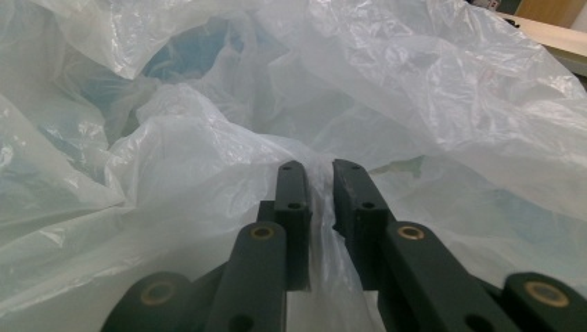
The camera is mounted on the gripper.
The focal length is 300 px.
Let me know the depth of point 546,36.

In camera coordinates, point 546,36 has a depth of 137.4 cm.

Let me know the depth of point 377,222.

In camera coordinates, point 377,222 has a depth of 7.9 cm.

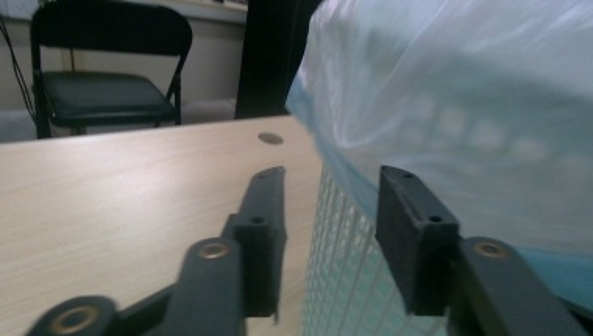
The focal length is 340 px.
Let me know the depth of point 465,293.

In camera coordinates, point 465,293 has a depth of 6.5 cm.

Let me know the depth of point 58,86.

In camera coordinates, point 58,86 has a depth of 116.5 cm.

